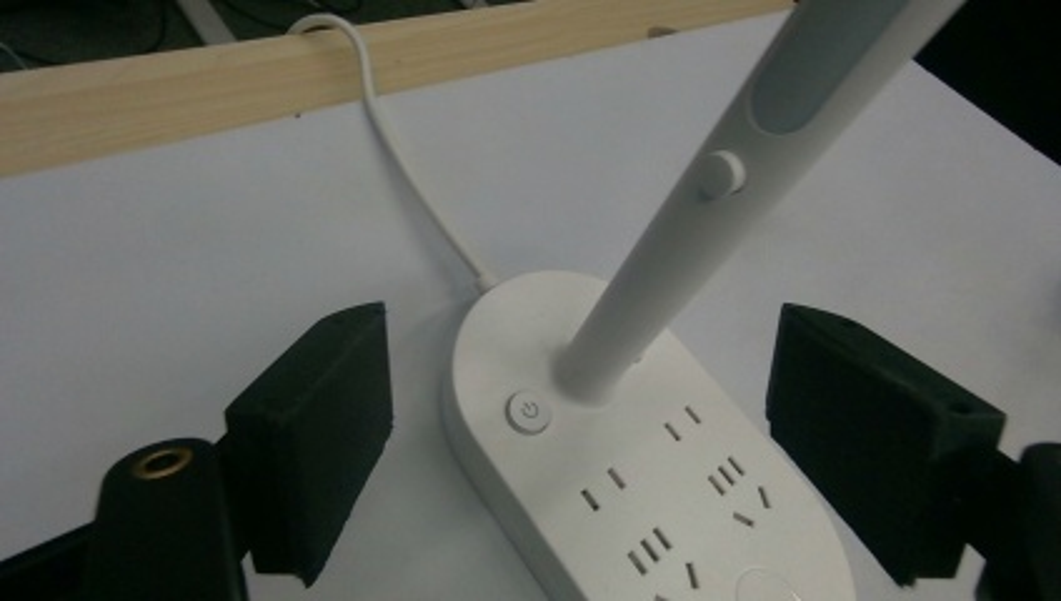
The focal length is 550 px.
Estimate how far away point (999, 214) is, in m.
0.425
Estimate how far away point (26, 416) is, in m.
0.179
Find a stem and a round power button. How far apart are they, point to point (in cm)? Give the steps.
Stem: at (676, 239), depth ≈ 13.3 cm
Round power button: at (526, 414), depth ≈ 19.0 cm
Difference in the image plane ≈ 6.6 cm
Depth difference = 19.0 - 13.3 = 5.7 cm
Distance = √(difference in the image plane² + depth difference²) = √(6.6² + 5.7²) = 8.7 cm
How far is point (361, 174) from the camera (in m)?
0.271
